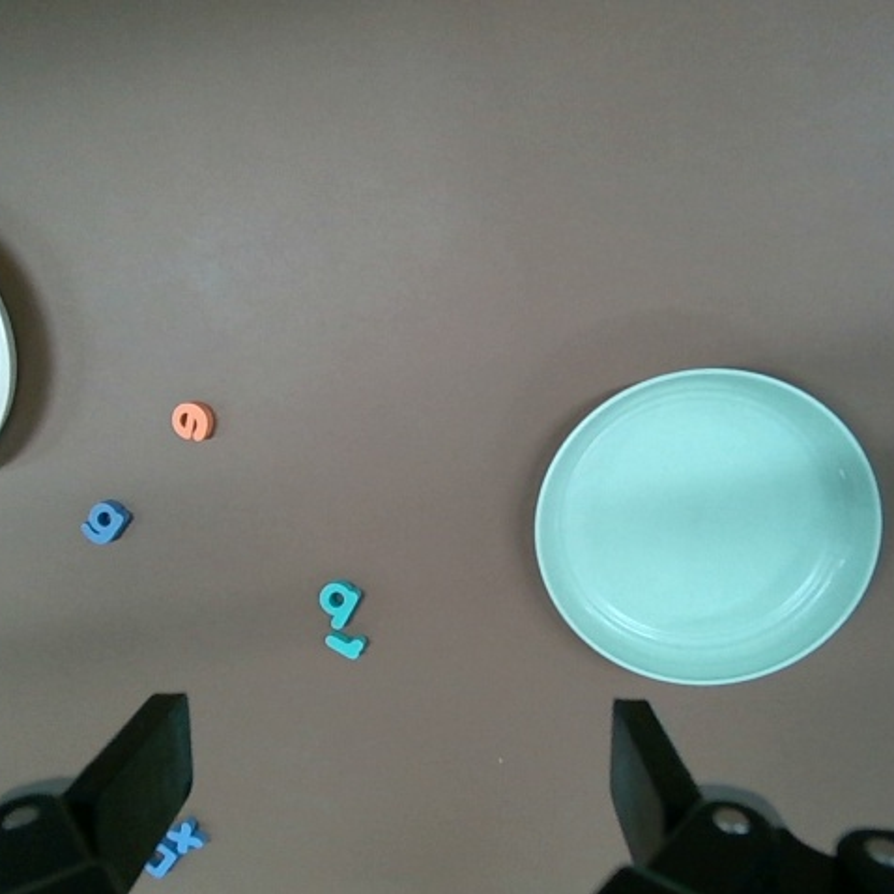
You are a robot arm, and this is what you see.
[request] Not the length, the width: how wide is the plate located at <709, 513>?
[reply] 19.7 centimetres
[request] Guess how far the plate located at <709, 513> is from the lens.
[reply] 44.6 centimetres
